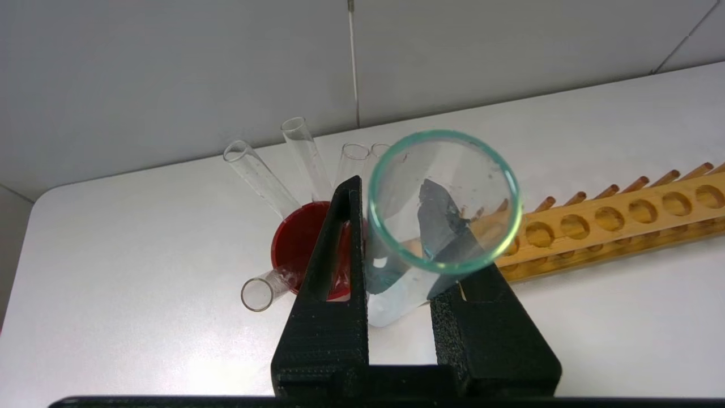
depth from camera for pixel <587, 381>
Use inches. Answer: Somewhere near 12.4 in.
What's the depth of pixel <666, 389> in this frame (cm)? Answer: Around 30.9 cm.
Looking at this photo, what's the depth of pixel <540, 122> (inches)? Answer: About 17.3 in.
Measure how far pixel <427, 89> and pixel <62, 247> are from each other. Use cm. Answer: approx 44.3 cm
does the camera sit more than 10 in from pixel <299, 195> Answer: yes
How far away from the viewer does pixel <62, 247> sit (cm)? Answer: It's about 39.6 cm away.
